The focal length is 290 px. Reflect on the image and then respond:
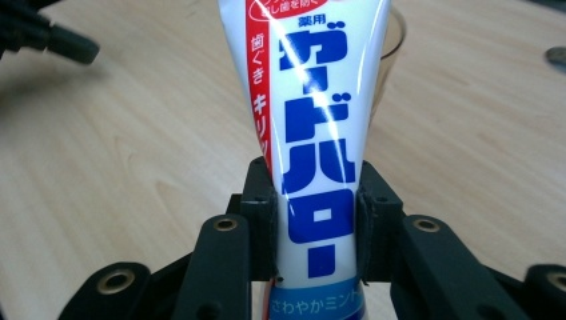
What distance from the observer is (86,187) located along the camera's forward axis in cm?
24.4

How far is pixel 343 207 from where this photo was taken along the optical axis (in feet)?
0.267

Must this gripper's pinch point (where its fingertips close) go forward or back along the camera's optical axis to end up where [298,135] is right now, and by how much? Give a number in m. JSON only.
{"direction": "back", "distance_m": 0.032}

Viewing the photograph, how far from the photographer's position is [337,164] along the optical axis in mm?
81

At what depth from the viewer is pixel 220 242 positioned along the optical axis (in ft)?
0.207

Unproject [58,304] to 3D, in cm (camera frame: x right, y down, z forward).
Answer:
(-15.2, 9.9, 19.6)

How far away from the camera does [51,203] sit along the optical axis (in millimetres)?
237

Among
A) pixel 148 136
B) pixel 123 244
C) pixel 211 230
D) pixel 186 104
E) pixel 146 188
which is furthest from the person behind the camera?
pixel 186 104

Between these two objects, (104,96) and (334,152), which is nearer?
(334,152)

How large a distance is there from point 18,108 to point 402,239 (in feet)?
1.251

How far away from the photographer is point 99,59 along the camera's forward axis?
33.2 cm

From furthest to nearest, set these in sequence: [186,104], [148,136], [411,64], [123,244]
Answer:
[411,64] → [186,104] → [148,136] → [123,244]

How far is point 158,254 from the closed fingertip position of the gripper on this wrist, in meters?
0.154

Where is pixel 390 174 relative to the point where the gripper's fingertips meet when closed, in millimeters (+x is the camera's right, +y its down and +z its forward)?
(81, 5, 129)

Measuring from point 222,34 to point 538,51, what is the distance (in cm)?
35.7

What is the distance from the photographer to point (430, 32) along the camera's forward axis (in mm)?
340

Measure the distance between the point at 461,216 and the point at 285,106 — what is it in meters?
0.203

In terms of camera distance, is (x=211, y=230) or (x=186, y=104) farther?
(x=186, y=104)

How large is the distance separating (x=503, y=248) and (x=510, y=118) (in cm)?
13.2

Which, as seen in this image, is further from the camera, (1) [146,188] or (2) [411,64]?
(2) [411,64]

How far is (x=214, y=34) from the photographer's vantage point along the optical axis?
0.352 meters

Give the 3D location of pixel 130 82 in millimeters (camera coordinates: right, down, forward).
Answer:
(-164, -84, 311)

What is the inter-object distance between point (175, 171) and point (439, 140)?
0.234 metres

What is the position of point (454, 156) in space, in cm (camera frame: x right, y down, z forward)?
(14.8, -0.3, 24.8)

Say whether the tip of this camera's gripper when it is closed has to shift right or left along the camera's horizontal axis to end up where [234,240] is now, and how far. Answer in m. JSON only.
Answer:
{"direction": "left", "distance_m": 0.019}

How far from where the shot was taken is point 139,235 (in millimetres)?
220

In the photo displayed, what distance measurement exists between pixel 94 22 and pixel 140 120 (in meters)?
0.198
